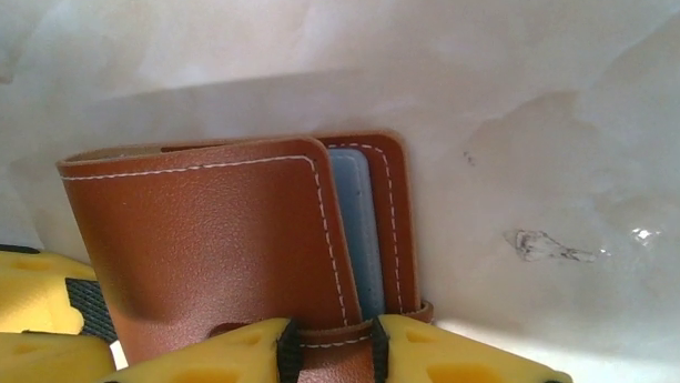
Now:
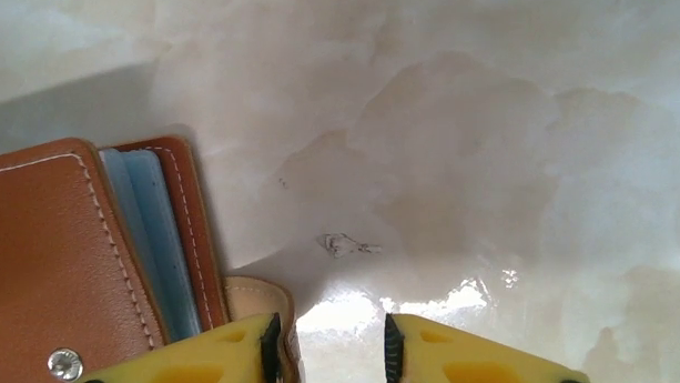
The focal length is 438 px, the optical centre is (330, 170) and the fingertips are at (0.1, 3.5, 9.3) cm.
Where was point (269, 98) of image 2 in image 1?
[466, 43]
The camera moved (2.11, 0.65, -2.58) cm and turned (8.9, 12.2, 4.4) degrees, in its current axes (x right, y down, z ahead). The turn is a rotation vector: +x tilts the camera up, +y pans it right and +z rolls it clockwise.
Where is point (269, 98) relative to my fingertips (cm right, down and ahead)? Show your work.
Same point in image 1: (466, 43)
Lens distortion: small
With the camera's turn undone = (466, 43) rotated by (-8.9, -12.2, -4.4) degrees = (359, 112)
Shift in x = 359 − 269 = 90 px
Pixels from centre = 359 − 330 = 29 px
Depth = (focal length × move right − pixels from centre × move ahead) / shift = (438 × 2.11 − 29 × (-2.58)) / 90 = (924.18 − (-74.82)) / 90 = 999 / 90 = 11.1 cm
Right of the camera = (x − centre x) × depth / focal length = (269 − 330) × 11.1 / 438 = -1.5 cm
Down from the camera = (y − centre y) × depth / focal length = (98 − 170) × 11.1 / 438 = -1.8 cm
From the fingertips = (right, down, depth) − fingertips = (-1.5, -1.8, 11.1) − (0.1, 3.5, 9.3) = (-1.6, -5.3, 1.8) cm
Would closing now pinch that exact spot? no
